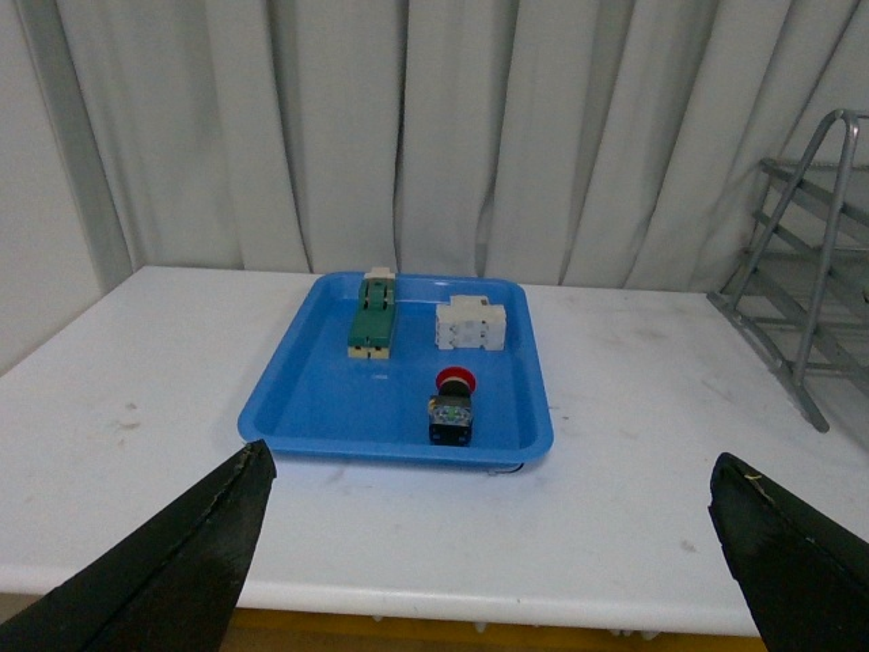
**If the robot picked up the blue tray @ (327, 404) and carried it over to the rack @ (780, 295), would it move up or down in the image?**
up

**Compared with the white terminal block @ (471, 322), which side is the rack @ (780, 295) on in the image, left or right?**
right

**Can you confirm whether the white terminal block @ (471, 322) is narrower than 1.8 inches? (Y/N)**
N.

**To get to the rack @ (780, 295), must the blue tray @ (327, 404) move right or left in the picture?**
right

